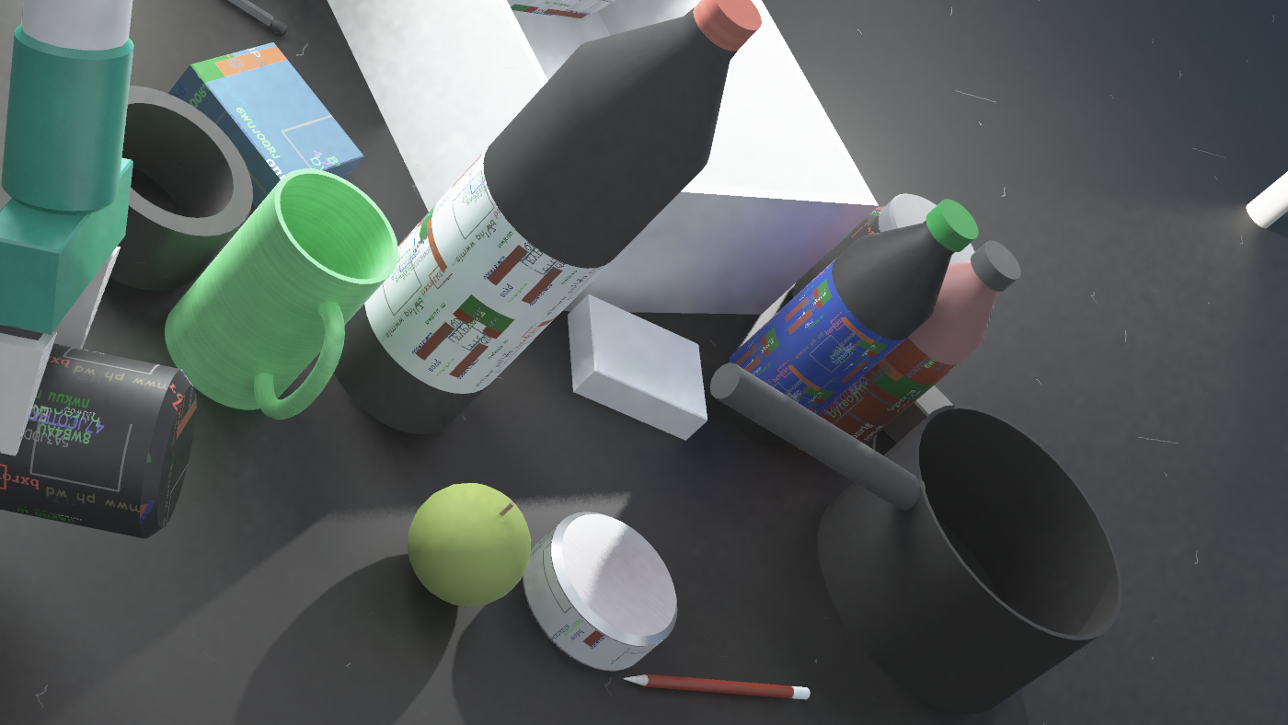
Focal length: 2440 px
Question: depth from camera for the pen at 720,686
Answer in m. Digits only.
Answer: 1.37

Question: From where this photo was taken, how far away is the spot at 1040,495, in m? Digits only.
Answer: 1.57

Question: How far is the box at 268,116 from me, looking through this camera, in m? Digits only.
Answer: 1.38

Question: If I'm looking through this camera, how far away is the bottle at 541,214, in m? Digits only.
Answer: 1.23

Question: The spot at 1224,2 and the spot at 472,363: which one is nearer to the camera?
Answer: spot at 472,363

